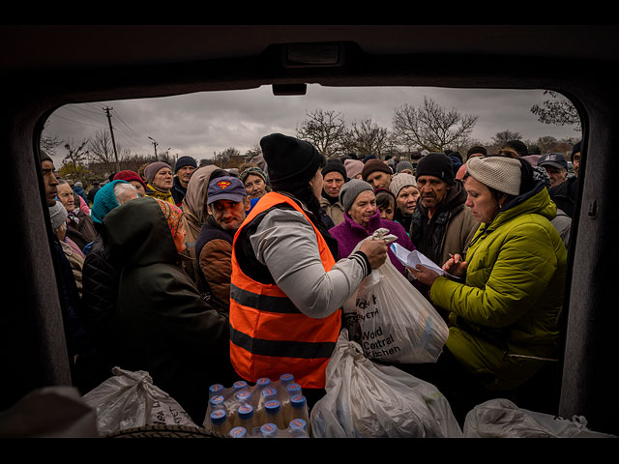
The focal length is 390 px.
nearest pick (the point at (498, 347), the white plastic bag seen at (378, 400)) ... the white plastic bag seen at (378, 400)
distance from camera to the gray sleeve seen at (305, 264) ... 0.978 meters
further back: the point at (525, 66) or the beige knit hat seen at (496, 173) ... the beige knit hat seen at (496, 173)
sensor-to-point at (337, 387) distance ... 1.086 meters
lens-to-point at (330, 334) distance ... 1.147 meters
distance between the beige knit hat seen at (496, 173) and the white plastic bag seen at (378, 400) ... 0.833 meters
